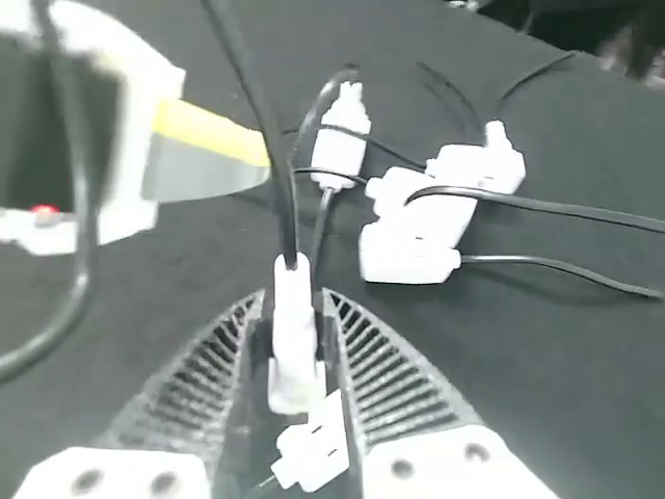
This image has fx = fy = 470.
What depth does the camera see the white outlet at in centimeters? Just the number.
22.7
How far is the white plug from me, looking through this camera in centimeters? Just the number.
12.5
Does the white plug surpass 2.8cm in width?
no
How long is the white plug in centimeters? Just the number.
4.4
